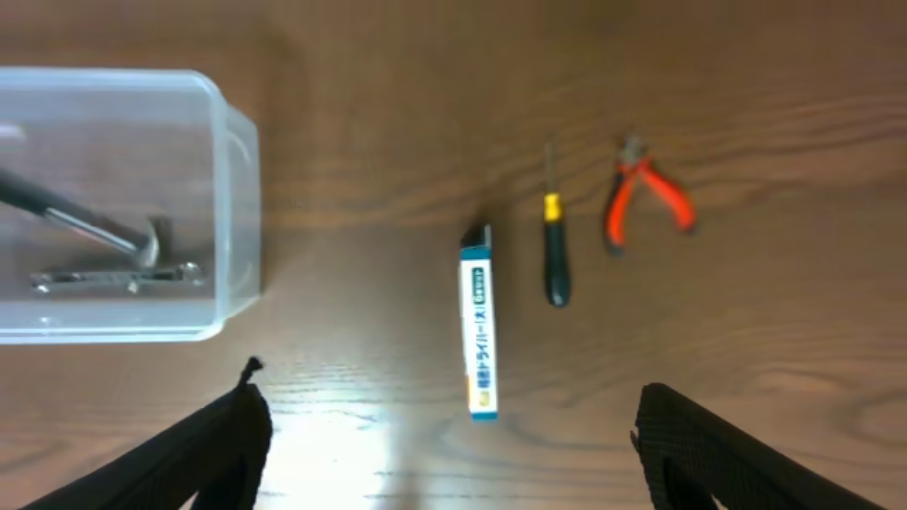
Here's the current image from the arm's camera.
<question>Picture-wise, does getting the yellow-and-black screwdriver at (556,238) to the container at (131,140) require moving it down or up?</question>
<answer>Up.</answer>
<question>The container at (131,140) is fixed in place; which horizontal direction should the pliers at (634,163) be shifted to reach it?</question>
<answer>Left.</answer>
<question>Relative to the yellow-and-black screwdriver at (556,238), is the container at (131,140) on the left or the right in the image?</question>
<answer>Left.</answer>
